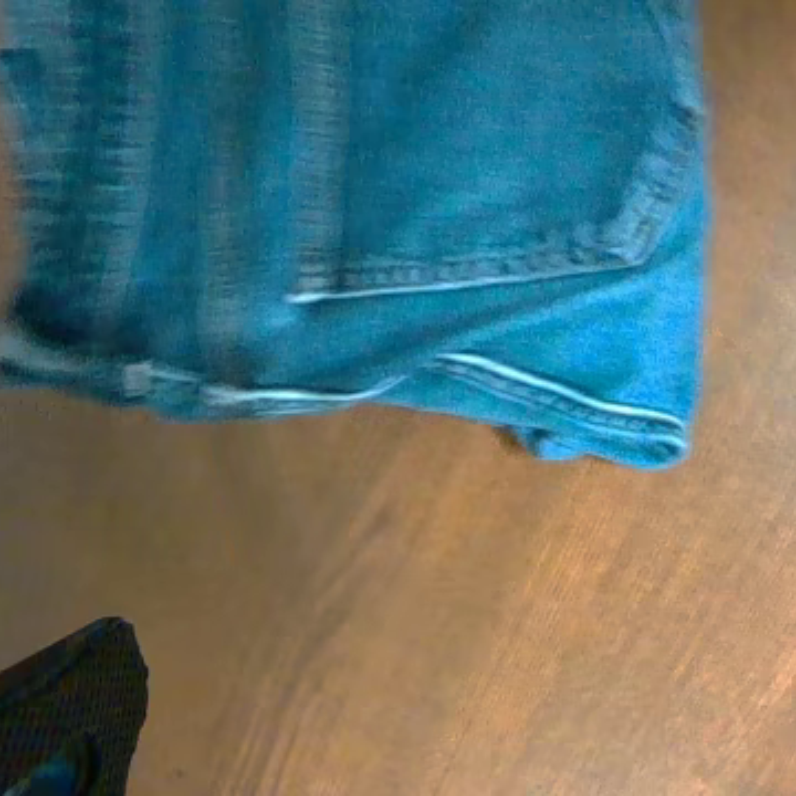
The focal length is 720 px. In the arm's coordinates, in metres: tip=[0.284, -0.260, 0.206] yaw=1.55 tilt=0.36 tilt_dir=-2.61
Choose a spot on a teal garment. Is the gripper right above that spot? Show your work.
Teal garment: pixel (365, 191)
Spot straight below the gripper: (581, 431)
Offset right in the image ≈ -0.081 m
Offset up in the image ≈ 0.089 m
Image right, in the arm's axes = (cos(yaw), sin(yaw)) = (cos(1.55), sin(1.55)) = (0.021, 1.000)
Image up, in the arm's axes = (-sin(yaw), cos(yaw)) = (-1.000, 0.021)
Move = offset right · image right + offset up · image up = -0.081 · (0.021, 1.000) + 0.089 · (-1.000, 0.021) = (-0.091, -0.079) m
New position = tip + move = (0.284, -0.260) + (-0.091, -0.079) = (0.193, -0.339) m
Length of the move = √((-0.091)² + (-0.079)²) = 0.121 m
Lined up (within 0.02 m)? 0.121 ≥ 0.02, so no
